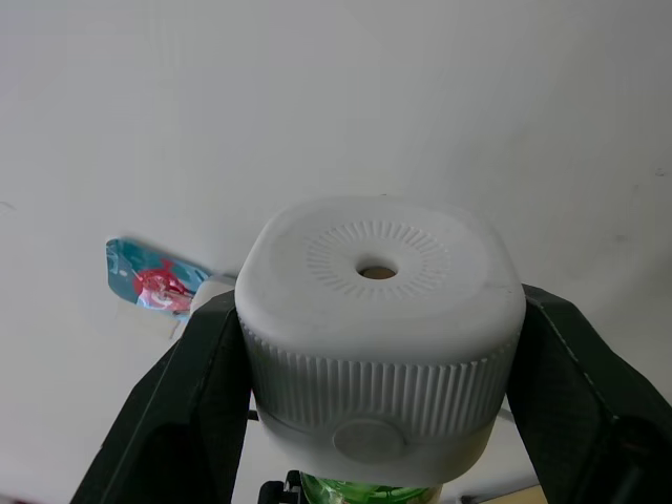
**Question:** Depth reading at the point at 138,249?
**Answer:** 296 mm

**Question:** Let me know how far beyond the point at 524,92 the point at 284,112 sits along the viewing direction.
**Answer:** 32 mm

**Question:** which is deeper the point at 407,384 or the point at 646,236
**Answer:** The point at 646,236

**Question:** What's the spatial distance between the point at 138,249 and the point at 240,343?
**Answer:** 250 mm

